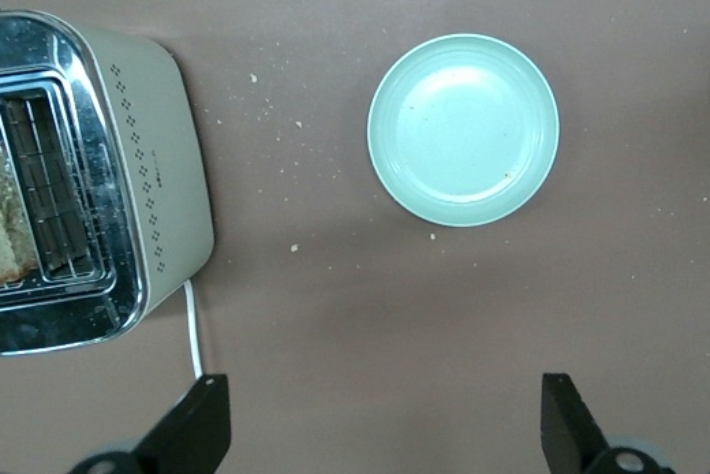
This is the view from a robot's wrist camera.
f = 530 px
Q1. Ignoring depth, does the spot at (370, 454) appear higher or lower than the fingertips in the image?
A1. lower

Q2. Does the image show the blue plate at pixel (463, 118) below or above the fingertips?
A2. above

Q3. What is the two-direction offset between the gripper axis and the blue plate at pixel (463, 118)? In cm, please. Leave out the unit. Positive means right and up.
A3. 5.5, 9.8

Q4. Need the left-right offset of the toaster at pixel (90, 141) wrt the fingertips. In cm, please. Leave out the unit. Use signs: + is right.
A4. -22.5

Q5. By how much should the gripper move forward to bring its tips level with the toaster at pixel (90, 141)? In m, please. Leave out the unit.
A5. 0.216

